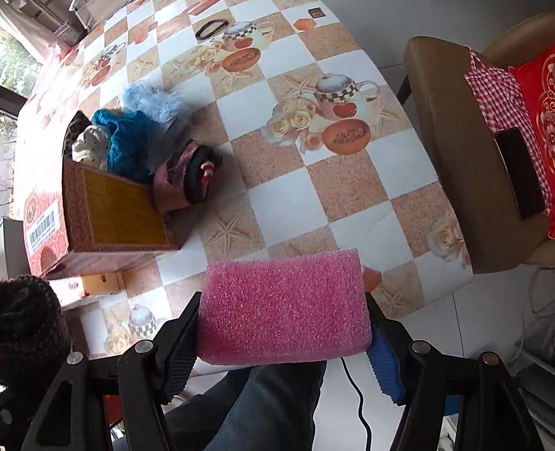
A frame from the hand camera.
### Which of the red cardboard box at x=114, y=212 and the blue knit at x=127, y=141 is at the front, depth-wise?
red cardboard box

### Which of the checkered table at x=321, y=178 and the pink foam block at x=284, y=307 is at the front, depth-wise?
pink foam block

### Which of the pink-and-black knit at x=189, y=178 and the brown chair at x=445, y=145 is at the front, depth-wise?
pink-and-black knit

### Which of the surface at x=402, y=167 and the surface at x=94, y=169 is at the front, depth-wise?
surface at x=94, y=169

### Which of the surface at x=104, y=121 and the surface at x=348, y=64 is at the front, depth-wise?
surface at x=104, y=121

### Which of the surface at x=454, y=171 and the surface at x=227, y=143 is at the front, depth-wise?
surface at x=227, y=143

### How much distance separates the camera from the surface at x=374, y=70? Measure in millimetres. Just the number.
249

